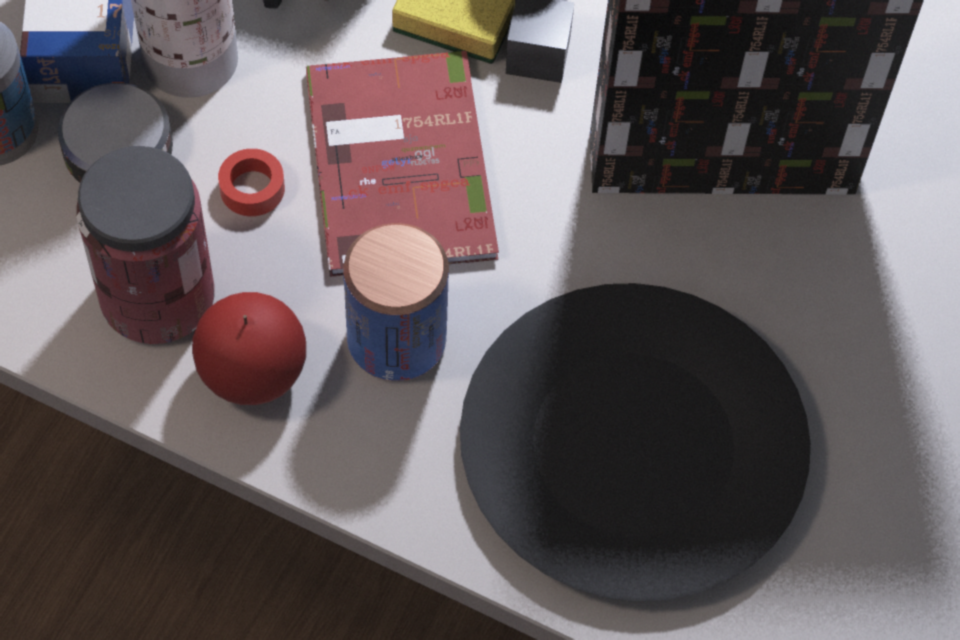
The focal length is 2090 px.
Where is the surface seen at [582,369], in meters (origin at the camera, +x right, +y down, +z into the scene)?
(0.076, 0.037, 1.547)

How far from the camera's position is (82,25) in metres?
1.610

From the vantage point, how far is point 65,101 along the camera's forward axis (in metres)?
1.649

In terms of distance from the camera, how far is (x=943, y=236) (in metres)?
1.617

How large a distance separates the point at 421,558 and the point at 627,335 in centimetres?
23.2

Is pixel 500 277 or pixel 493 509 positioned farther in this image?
pixel 500 277

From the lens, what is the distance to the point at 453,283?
158.4cm

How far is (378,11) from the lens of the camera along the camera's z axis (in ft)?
5.590

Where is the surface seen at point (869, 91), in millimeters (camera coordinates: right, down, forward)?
(281, -165, 1509)

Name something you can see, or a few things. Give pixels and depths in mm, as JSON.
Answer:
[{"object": "book", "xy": [401, 153], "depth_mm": 1625}]

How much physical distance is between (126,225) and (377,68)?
314mm

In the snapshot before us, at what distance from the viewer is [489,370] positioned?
1.532m

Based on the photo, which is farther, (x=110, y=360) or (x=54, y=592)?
(x=54, y=592)

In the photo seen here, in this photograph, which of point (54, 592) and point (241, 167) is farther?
point (54, 592)

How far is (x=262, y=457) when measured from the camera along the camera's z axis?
1.509 m

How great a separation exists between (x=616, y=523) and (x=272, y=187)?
1.217 ft

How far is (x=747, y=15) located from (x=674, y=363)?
27.3cm

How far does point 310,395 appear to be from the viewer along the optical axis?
1535 millimetres
